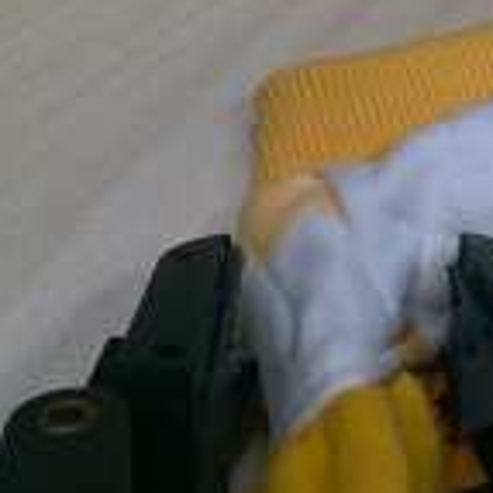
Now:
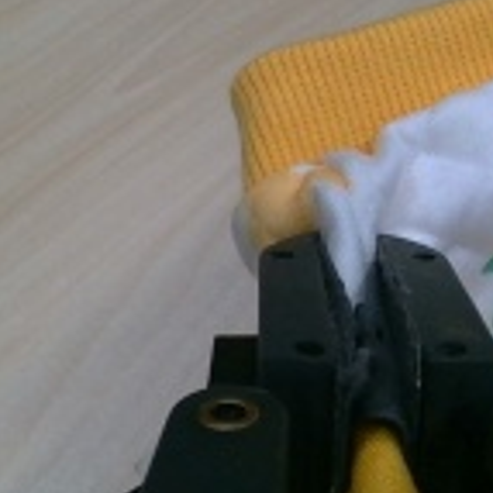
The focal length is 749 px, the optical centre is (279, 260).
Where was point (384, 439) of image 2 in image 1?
moved
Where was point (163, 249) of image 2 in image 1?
[232, 60]
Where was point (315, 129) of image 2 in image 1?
moved
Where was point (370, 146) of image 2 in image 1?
moved
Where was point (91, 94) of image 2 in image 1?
out of view
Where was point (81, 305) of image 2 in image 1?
[80, 136]
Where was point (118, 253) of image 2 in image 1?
[154, 56]
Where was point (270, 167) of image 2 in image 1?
moved
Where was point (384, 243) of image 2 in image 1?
moved
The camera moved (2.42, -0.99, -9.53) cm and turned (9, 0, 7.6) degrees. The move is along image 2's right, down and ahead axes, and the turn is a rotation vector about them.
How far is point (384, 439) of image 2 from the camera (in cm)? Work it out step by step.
Match in image 1: it moved, so can't triangulate
Depth by eye ~ 8.1 cm
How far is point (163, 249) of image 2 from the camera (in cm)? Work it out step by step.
Match in image 1: (232, 60)
Lens distortion: small
Corrected for the turn = (232, 60) rotated by (-9, 0, -7.6) degrees = (216, 189)
Parallax in y = 189 - 249 = -60 px
Pixels from centre = 189 - 260 = -71 px
Depth = (focal length * move down - pixels from centre * move ahead) / parallax = (749 * (-0.99) - (-71) * (-9.53)) / (-60) = (-741.51 - 676.63) / (-60) = -1418.14 / (-60) = 23.6 cm
